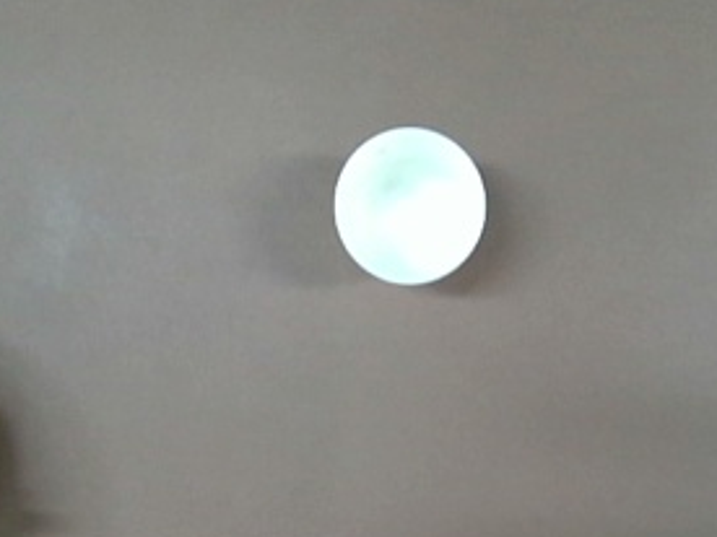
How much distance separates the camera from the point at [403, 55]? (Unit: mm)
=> 608
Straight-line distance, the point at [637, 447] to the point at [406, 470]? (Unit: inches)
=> 5.4
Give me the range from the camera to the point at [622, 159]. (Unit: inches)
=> 23.6
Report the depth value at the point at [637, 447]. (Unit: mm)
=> 589
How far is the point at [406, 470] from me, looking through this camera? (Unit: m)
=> 0.593
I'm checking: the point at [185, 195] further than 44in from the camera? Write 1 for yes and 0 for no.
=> 0
